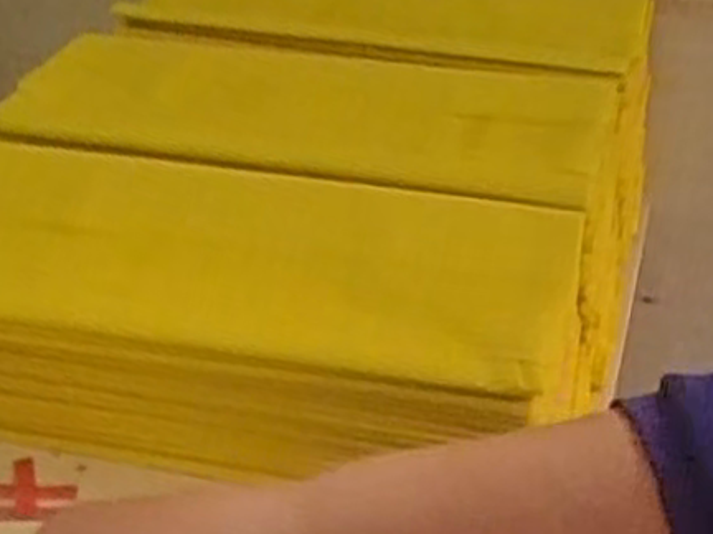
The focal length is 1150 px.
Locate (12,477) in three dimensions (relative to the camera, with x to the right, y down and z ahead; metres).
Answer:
(-0.192, 0.118, 0.643)

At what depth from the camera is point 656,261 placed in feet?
3.209

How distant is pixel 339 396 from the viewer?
0.558 meters

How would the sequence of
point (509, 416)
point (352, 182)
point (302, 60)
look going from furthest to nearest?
point (302, 60)
point (352, 182)
point (509, 416)

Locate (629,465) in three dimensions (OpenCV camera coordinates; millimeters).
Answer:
(80, 59, 335)

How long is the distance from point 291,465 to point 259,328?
0.332 feet

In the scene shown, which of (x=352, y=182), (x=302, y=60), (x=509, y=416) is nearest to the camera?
(x=509, y=416)

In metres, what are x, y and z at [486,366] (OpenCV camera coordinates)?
(0.061, 0.047, 0.537)

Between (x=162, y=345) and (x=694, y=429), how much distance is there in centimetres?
29.9

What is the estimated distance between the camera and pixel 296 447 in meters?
0.606

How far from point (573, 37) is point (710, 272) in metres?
0.234

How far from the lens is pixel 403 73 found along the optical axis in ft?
2.452

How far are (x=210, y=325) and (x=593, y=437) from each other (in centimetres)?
26.1

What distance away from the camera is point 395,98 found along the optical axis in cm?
74.3

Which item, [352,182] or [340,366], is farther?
[352,182]

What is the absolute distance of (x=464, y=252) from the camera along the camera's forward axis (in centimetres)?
59.3

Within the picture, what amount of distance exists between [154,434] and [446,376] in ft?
0.598

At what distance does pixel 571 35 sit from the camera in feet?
2.897

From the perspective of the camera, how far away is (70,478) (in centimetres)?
63.2

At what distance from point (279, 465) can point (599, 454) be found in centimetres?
31.1

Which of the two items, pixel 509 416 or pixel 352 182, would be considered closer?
pixel 509 416

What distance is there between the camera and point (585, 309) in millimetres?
676
